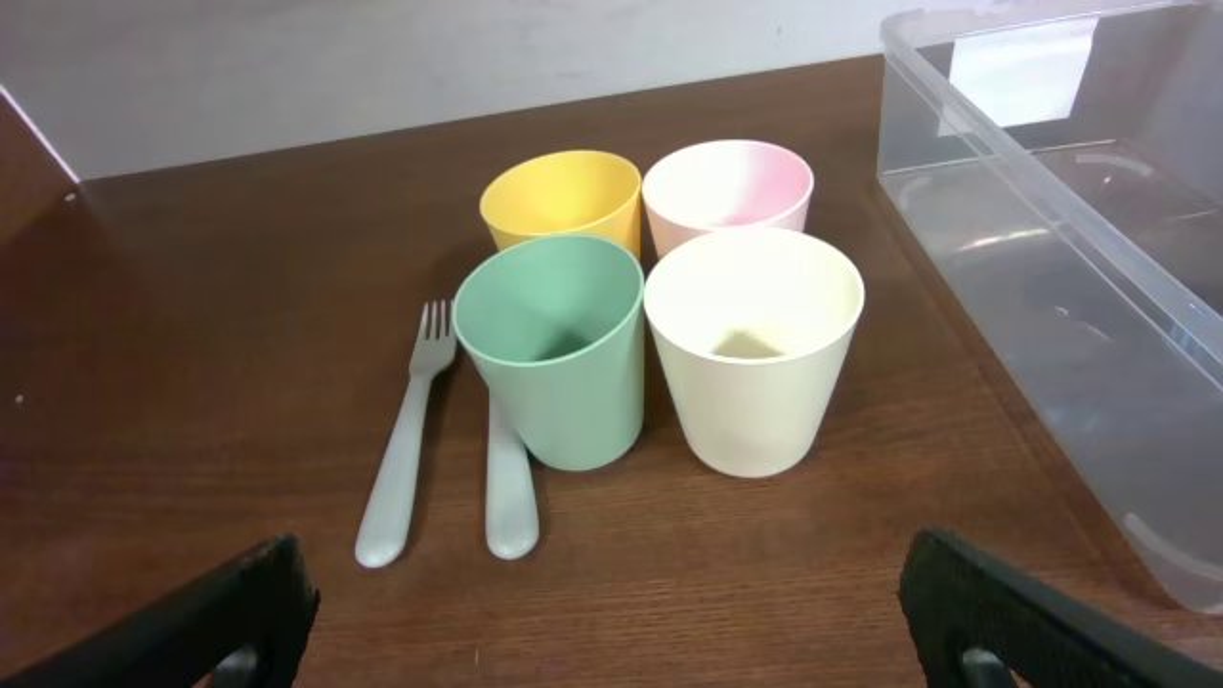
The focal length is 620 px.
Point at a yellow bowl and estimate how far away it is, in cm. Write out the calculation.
Pixel: (570, 192)
Edge pixels: (482, 196), (639, 205)
Size in pixels = sqrt((639 - 482)^2 + (205 - 196)^2) = 157 px
Real size ≈ 7.9 cm
Depth = focal length * real size / size in pixels = 620 * 7.9 / 157 = 31.2 cm
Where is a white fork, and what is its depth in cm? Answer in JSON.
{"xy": [388, 509], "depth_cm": 27.2}
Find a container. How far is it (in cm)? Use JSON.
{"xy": [1051, 132], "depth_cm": 39.6}
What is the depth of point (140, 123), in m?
0.595
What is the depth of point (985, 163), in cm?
26.0
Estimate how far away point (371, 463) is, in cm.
30.3
